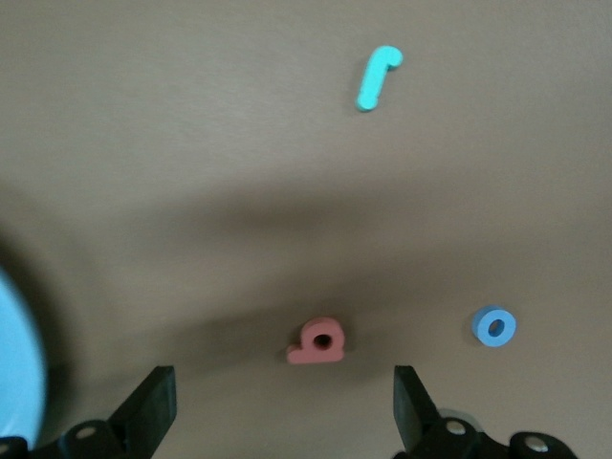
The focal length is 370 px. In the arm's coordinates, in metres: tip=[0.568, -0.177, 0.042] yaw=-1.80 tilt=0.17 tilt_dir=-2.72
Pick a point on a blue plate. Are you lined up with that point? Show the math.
Blue plate: at (22, 354)
Going straight down, the gripper lands at: (281, 321)
Error right in the picture ≈ -0.130 m
Error up in the picture ≈ -0.001 m
Picture right, in the arm's axes = (cos(yaw), sin(yaw)) = (cos(-1.80), sin(-1.80)) = (-0.227, -0.974)
Picture up, in the arm's axes = (-sin(yaw), cos(yaw)) = (0.974, -0.227)
Move = error right × picture right + error up × picture up = -0.130 × (-0.227, -0.974) + (-0.001) × (0.974, -0.227) = (0.029, 0.127) m
Target = tip + move = (0.568, -0.177) + (0.029, 0.127) = (0.597, -0.050) m
Length of the move = √(0.029² + 0.127²) = 0.130 m
Lined up (within 0.02 m)? 0.130 ≥ 0.02, so no
